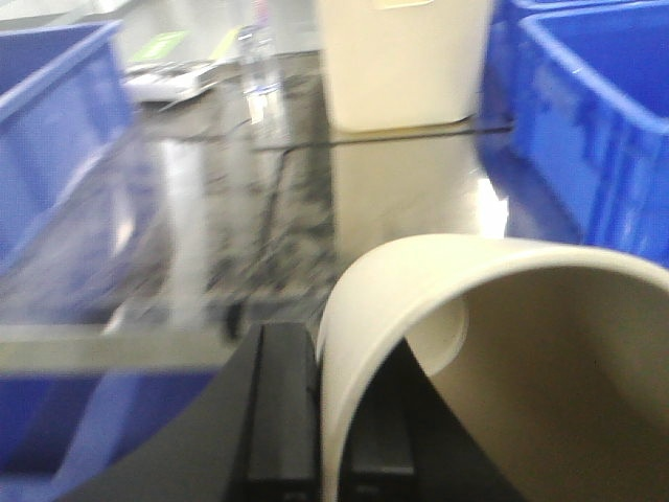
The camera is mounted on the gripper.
| pixel (x=303, y=339) distance from lens (centimeters) | 11.0 |
| measured depth of pixel (x=394, y=464) (centimeters) | 7.2 |
| distance between pixel (x=303, y=339) and pixel (x=394, y=464) (centimeters) | 4.1 |
| pixel (x=457, y=341) vs pixel (x=104, y=220) closest | pixel (x=457, y=341) |
| estimated depth of pixel (x=531, y=185) (centimeters) | 63.5 |
| estimated depth of pixel (x=289, y=478) (centimeters) | 7.3 |
